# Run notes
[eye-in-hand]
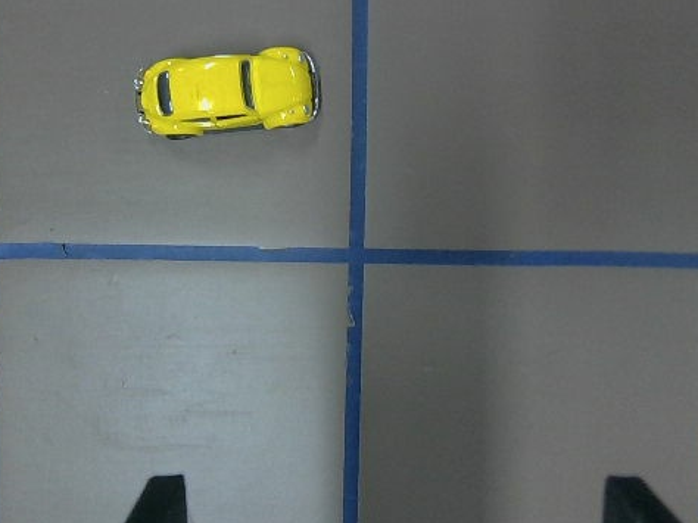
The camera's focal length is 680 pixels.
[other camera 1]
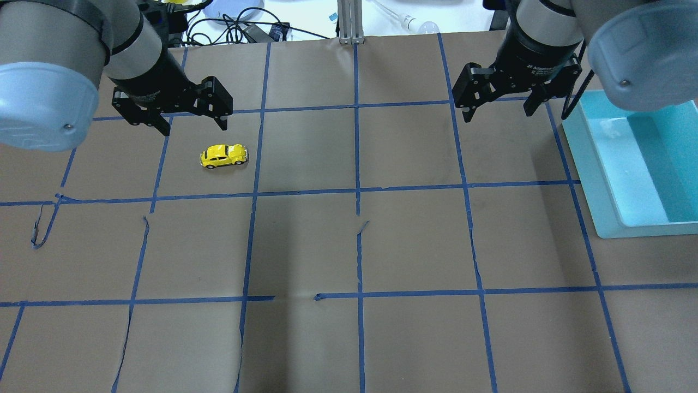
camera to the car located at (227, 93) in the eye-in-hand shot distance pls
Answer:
406 millimeters
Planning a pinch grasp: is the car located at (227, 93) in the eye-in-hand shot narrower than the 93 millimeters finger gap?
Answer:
yes
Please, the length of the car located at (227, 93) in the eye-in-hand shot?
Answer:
111 millimeters
